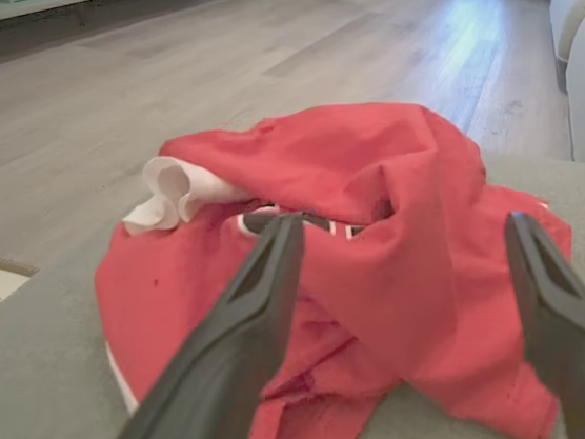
Compare the depth of the surface at [580, 50] and the surface at [210, 31]; which is closer to the camera?
The surface at [580, 50]

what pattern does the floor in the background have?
wood-grain planks

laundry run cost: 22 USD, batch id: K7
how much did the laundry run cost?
The laundry run cost 22 USD.

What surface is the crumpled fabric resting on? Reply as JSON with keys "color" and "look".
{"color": "grey-green", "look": "flat and plain"}

Camera-to-garment at pixel [368, 251] range, in inches? No need to be exact. Write numbers in words.
Seven inches

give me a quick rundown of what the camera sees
A crumpled red cloth item with some white and dark parts lies on a grey-green surface. Two dark gripper fingers reach in from the bottom and right of the frame. Behind it is a pale wood-look floor with a bluish shine near the top right.

